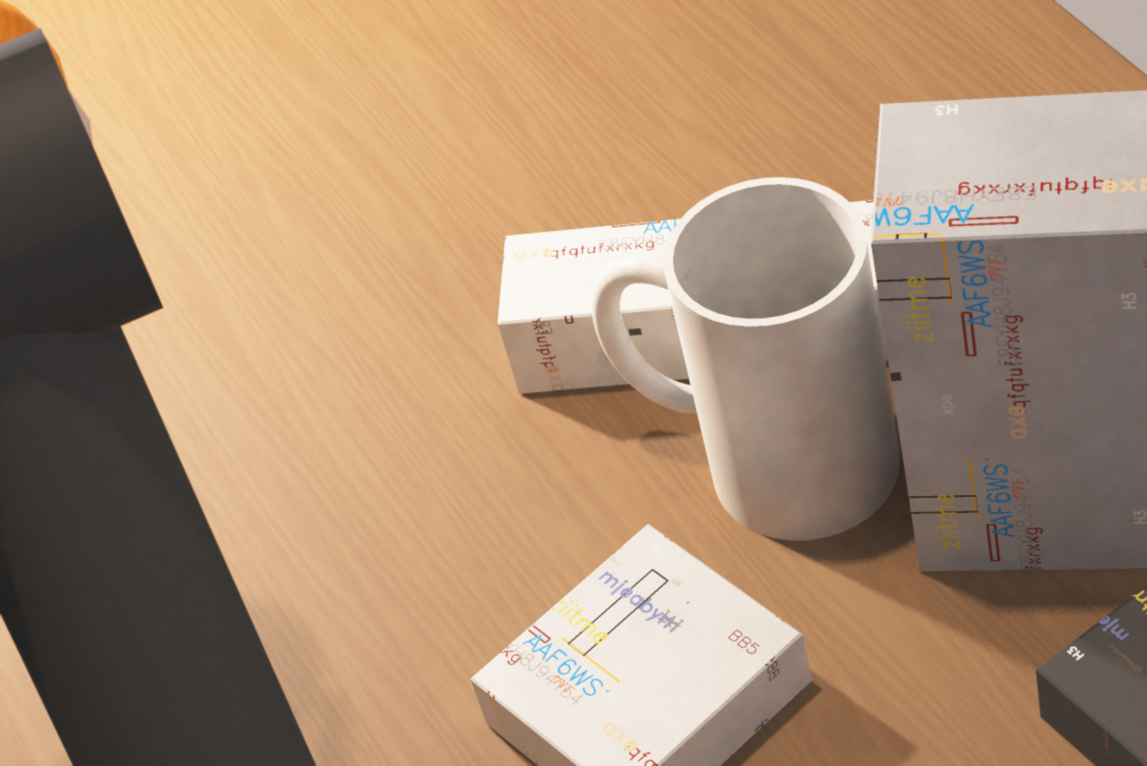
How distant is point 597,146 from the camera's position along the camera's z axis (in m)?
1.089

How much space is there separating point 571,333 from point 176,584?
413 mm

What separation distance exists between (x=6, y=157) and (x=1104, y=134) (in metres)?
0.384

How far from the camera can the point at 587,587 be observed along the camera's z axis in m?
0.908

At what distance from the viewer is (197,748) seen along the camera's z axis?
0.587 meters

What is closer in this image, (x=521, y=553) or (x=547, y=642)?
(x=547, y=642)

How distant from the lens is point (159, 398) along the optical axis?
1041 millimetres

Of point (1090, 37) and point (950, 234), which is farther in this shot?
point (1090, 37)

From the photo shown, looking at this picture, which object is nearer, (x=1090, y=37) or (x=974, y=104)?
(x=974, y=104)

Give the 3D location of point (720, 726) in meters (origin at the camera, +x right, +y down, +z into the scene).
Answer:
(0.047, 0.110, 0.872)

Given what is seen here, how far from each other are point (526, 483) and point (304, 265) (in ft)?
0.508

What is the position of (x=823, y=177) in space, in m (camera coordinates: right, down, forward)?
(0.096, -0.079, 1.053)

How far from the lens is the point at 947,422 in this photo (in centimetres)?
85.9

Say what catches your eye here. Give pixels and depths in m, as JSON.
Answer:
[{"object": "mug", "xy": [776, 376], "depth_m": 0.875}]

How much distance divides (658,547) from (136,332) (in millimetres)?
263

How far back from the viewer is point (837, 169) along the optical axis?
1055 mm

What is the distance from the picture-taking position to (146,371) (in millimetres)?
1052

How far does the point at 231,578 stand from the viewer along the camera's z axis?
0.603 m
